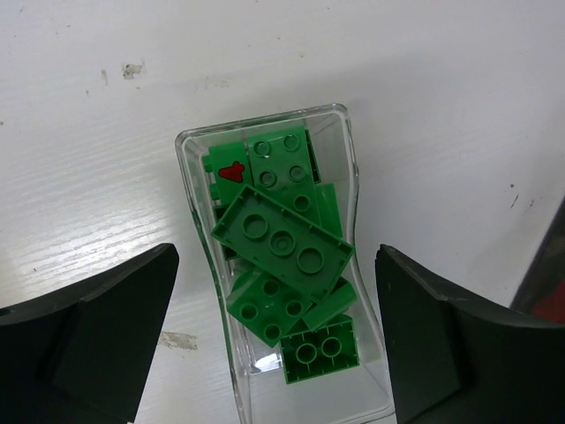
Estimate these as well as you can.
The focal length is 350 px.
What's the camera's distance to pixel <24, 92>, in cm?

Around 19.6 cm.

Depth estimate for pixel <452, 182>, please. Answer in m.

Around 0.242 m.

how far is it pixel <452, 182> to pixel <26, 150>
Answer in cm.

Around 27.2 cm.

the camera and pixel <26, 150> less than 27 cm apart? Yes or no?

Yes.

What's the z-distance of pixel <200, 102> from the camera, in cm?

Around 21.1 cm.

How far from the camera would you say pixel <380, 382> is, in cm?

Around 24.8 cm.

